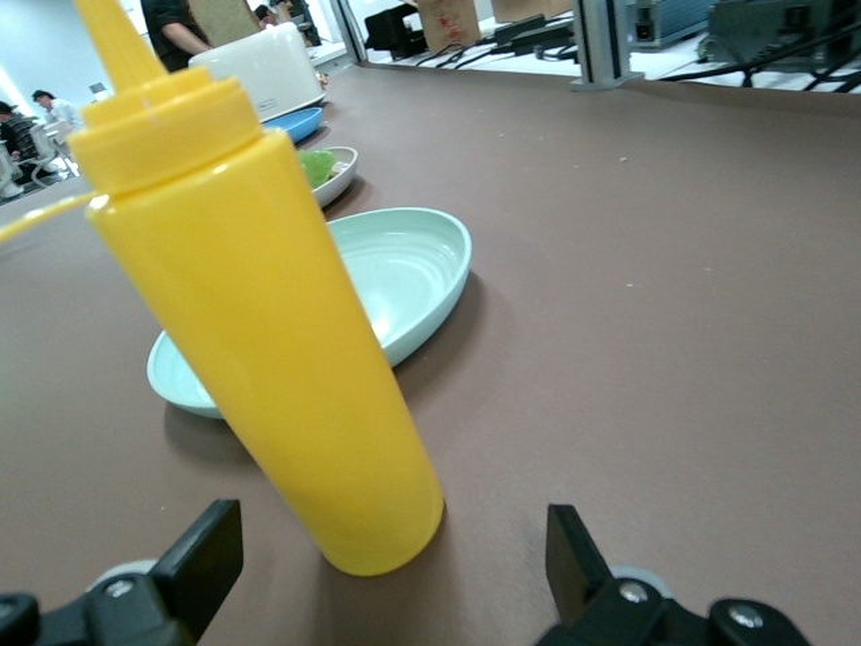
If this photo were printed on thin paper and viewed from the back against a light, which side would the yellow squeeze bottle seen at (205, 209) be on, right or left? Right
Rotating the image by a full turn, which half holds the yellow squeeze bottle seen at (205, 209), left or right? Left
